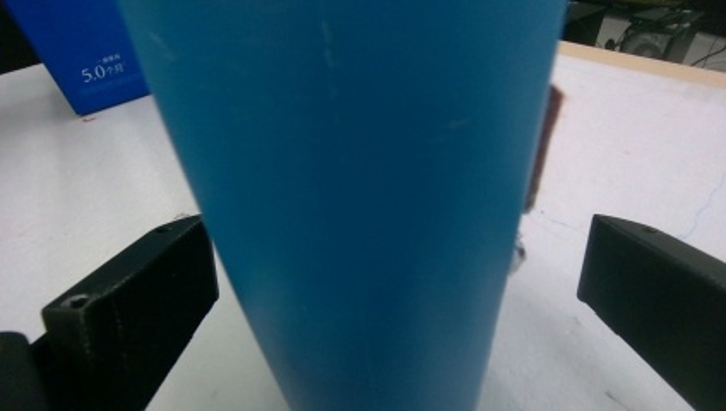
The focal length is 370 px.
The distance from the camera to the surface at x=684, y=38 is 127.7 centimeters.
Between the surface at x=196, y=266 and the surface at x=579, y=141, the more distant from the lens is the surface at x=579, y=141.
As the crow flies, the surface at x=504, y=387 to the surface at x=53, y=65 is 37.7 centimeters.
The depth of the surface at x=725, y=249 is 15.8 centimeters.
